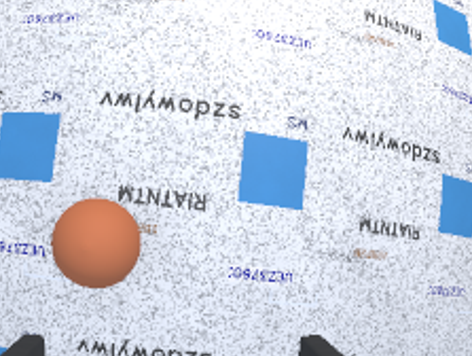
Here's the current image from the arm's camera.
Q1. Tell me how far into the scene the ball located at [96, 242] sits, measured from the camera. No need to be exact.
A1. 9 inches or so.

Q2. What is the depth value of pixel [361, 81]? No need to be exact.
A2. The camera is 13 inches from pixel [361, 81].

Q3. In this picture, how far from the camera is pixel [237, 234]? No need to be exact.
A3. Somewhere near 12 inches.

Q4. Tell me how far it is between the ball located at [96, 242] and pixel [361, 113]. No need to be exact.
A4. 10 inches

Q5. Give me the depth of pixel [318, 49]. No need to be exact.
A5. About 13 inches.

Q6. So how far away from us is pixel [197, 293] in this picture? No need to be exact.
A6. Roughly 11 inches.

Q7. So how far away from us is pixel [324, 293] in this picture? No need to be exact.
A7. 12 inches or so.

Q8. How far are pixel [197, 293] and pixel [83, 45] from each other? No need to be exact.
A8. Roughly 9 inches.

